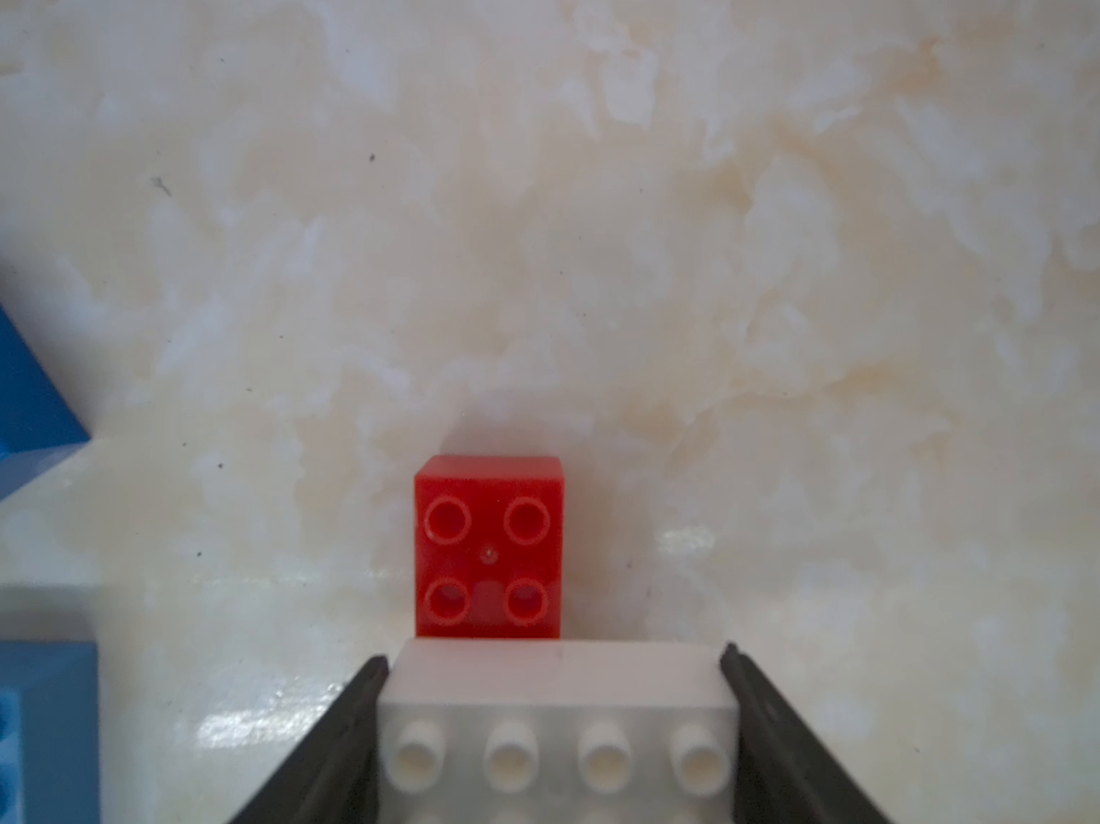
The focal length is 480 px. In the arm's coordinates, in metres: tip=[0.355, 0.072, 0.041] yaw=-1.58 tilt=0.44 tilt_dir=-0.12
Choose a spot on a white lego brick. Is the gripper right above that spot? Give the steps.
White lego brick: pixel (559, 749)
Where the gripper would land: (559, 695)
Error right in the image ≈ -0.001 m
Error up in the image ≈ 0.004 m
Image right, in the arm's axes = (cos(yaw), sin(yaw)) = (cos(-1.58), sin(-1.58)) = (-0.009, -1.000)
Image up, in the arm's axes = (-sin(yaw), cos(yaw)) = (1.000, -0.009)
Move = error right * image right + error up * image up = -0.001 * (-0.009, -1.000) + 0.004 * (1.000, -0.009) = (0.004, 0.001) m
Goal = tip + move = (0.355, 0.072) + (0.004, 0.001) = (0.359, 0.073) m
Distance to move = sqrt(0.004^2 + 0.001^2) = 0.004 m
Lined up (within 0.02 m)? 0.004 < 0.02, so yes
